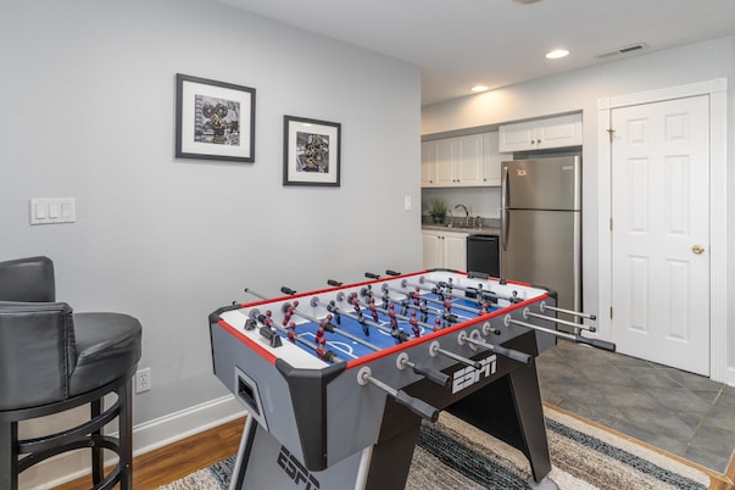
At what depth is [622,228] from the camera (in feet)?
11.2

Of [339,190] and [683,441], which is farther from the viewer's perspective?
[339,190]

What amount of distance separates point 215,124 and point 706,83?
338 centimetres

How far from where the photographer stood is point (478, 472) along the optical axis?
6.37 feet

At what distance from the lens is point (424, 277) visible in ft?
7.81

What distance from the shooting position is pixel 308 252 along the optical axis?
2774mm

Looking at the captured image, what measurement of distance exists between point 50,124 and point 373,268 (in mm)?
2133

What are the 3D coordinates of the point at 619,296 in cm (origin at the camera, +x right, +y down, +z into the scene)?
(213, 44, 345)

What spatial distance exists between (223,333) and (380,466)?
681 mm

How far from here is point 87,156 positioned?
6.32ft

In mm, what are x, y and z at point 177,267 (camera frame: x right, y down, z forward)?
(-1037, 123, 2212)

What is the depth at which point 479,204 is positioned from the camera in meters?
5.13

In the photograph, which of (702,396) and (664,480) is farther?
(702,396)

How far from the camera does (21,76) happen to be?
176cm

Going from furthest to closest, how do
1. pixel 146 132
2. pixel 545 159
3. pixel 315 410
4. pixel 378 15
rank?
pixel 545 159, pixel 378 15, pixel 146 132, pixel 315 410

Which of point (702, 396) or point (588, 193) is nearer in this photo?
point (702, 396)

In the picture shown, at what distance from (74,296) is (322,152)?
5.43 ft

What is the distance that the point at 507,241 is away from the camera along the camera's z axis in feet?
13.5

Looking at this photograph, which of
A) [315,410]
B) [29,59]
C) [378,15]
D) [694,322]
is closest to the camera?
[315,410]

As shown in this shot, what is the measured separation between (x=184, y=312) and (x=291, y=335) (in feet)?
3.62

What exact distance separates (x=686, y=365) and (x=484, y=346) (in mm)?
2765

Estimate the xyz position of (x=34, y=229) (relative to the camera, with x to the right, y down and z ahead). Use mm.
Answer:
(-1484, -68, 1805)

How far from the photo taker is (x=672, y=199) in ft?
10.3
